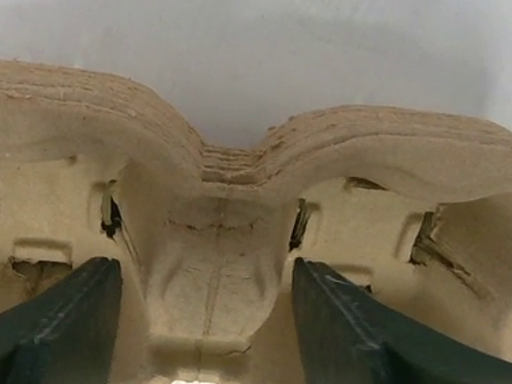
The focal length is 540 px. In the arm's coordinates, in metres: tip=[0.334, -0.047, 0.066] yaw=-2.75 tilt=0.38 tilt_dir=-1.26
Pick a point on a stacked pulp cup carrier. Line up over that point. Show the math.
Stacked pulp cup carrier: pixel (199, 196)
Spot straight below the gripper: (197, 246)
Error right in the image: about 0.000 m
Error up in the image: about 0.019 m
Image right, in the arm's axes = (cos(yaw), sin(yaw)) = (cos(-2.75), sin(-2.75)) = (-0.924, -0.382)
Image up, in the arm's axes = (-sin(yaw), cos(yaw)) = (0.382, -0.924)
Move = error right * image right + error up * image up = 0.000 * (-0.924, -0.382) + 0.019 * (0.382, -0.924) = (0.007, -0.018) m
New position = tip + move = (0.334, -0.047) + (0.007, -0.018) = (0.341, -0.065) m
Length of the move = sqrt(0.007^2 + (-0.018)^2) = 0.019 m
Lined up before the move (within 0.02 m)? 0.019 < 0.02, so yes
